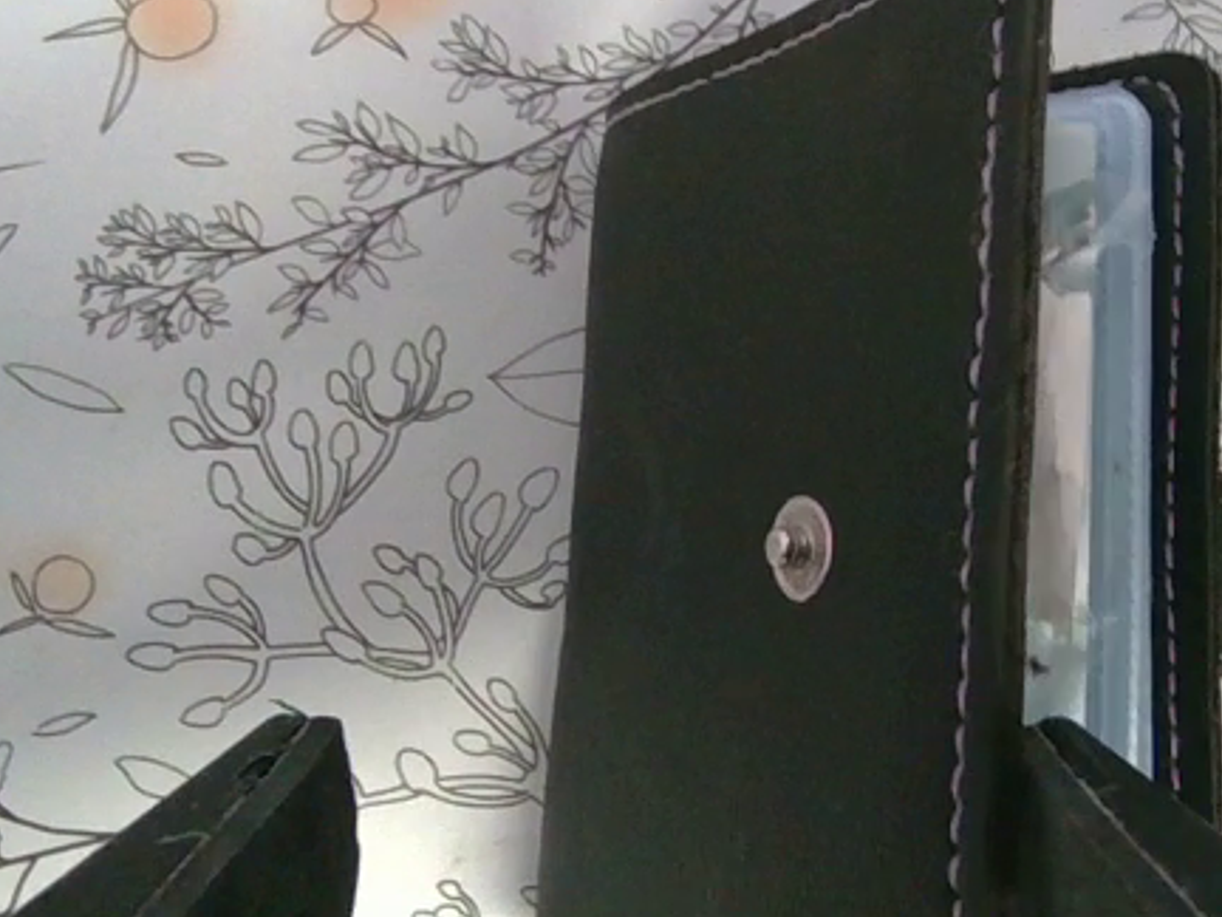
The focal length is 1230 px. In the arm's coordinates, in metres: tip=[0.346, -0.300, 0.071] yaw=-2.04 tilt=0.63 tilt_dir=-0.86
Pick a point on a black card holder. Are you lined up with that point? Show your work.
Black card holder: at (787, 785)
Where the gripper would land, going straight down: (576, 704)
Offset right in the image ~ 0.011 m
Offset up in the image ~ -0.002 m
Image right, in the arm's axes = (cos(yaw), sin(yaw)) = (cos(-2.04), sin(-2.04)) = (-0.452, -0.892)
Image up, in the arm's axes = (-sin(yaw), cos(yaw)) = (0.892, -0.452)
Move = offset right * image right + offset up * image up = 0.011 * (-0.452, -0.892) + (-0.002) * (0.892, -0.452) = (-0.007, -0.009) m
Goal = tip + move = (0.346, -0.300) + (-0.007, -0.009) = (0.339, -0.309) m
Distance to move = sqrt((-0.007)**2 + (-0.009)**2) = 0.011 m
Lined up (within 0.02 m)? 0.011 < 0.02, so yes
